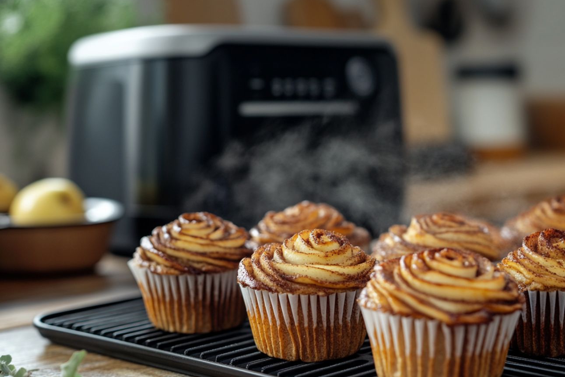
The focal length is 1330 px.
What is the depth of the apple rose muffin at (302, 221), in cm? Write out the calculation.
Opposite edges: (249, 231), (369, 233)
Real size ~ 7.5 cm
Size in pixels = sqrt((369 - 249)**2 + (233 - 231)**2) = 120 px
Depth = focal length * real size / size in pixels = 1330 * 7.5 / 120 = 83.1 cm
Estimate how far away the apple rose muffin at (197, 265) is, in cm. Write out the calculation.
Opposite edges: (134, 253), (252, 252)
Real size ~ 6.9 cm
Size in pixels = sqrt((252 - 134)**2 + (253 - 252)**2) = 118 px
Depth = focal length * real size / size in pixels = 1330 * 6.9 / 118 = 77.8 cm
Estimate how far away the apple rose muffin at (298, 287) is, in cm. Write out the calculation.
Opposite edges: (237, 270), (371, 270)
Real size ~ 7.1 cm
Size in pixels = 371 - 237 = 134 px
Depth = focal length * real size / size in pixels = 1330 * 7.1 / 134 = 70.5 cm
